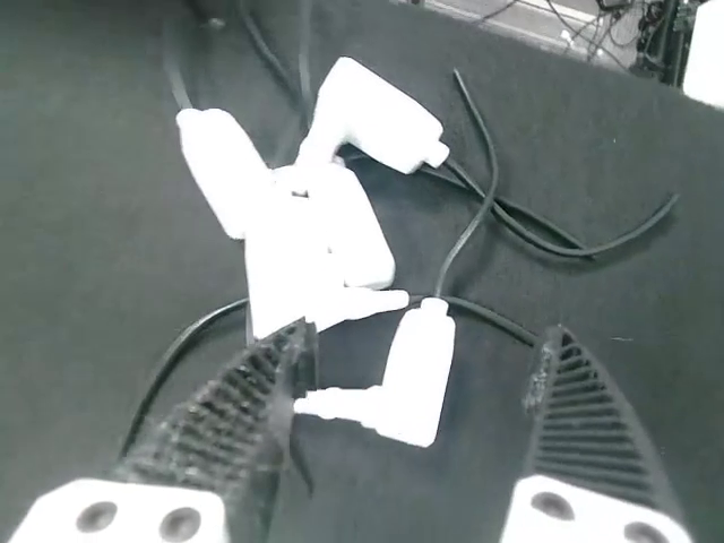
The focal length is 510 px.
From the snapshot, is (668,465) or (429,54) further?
(429,54)

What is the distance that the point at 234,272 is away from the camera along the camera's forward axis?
22.9 centimetres

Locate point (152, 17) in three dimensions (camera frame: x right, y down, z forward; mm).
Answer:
(-106, -129, 267)

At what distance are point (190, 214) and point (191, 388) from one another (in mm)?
79

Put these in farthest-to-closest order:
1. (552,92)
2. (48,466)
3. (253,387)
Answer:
(552,92)
(48,466)
(253,387)

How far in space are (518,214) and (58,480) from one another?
22.5 centimetres

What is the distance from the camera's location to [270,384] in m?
0.103

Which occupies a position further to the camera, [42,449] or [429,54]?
[429,54]

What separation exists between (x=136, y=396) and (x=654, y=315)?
225 millimetres

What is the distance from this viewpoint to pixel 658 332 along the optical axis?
0.224 metres

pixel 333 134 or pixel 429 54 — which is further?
pixel 429 54

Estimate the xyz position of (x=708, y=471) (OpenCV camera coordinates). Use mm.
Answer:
(144, 84, 209)

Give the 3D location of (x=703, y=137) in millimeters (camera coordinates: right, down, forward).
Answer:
(170, -63, 252)

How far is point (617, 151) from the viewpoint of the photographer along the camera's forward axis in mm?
249

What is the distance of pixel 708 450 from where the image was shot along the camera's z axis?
21.1 centimetres

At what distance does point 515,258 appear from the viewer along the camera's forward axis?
0.763 feet

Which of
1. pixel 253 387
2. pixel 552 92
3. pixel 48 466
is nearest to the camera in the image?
pixel 253 387

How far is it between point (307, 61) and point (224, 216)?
9.9 cm

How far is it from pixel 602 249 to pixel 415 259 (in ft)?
0.276

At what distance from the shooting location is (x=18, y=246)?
232 mm

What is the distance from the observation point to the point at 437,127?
0.225m

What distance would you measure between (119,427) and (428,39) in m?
0.234

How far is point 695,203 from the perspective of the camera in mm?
242
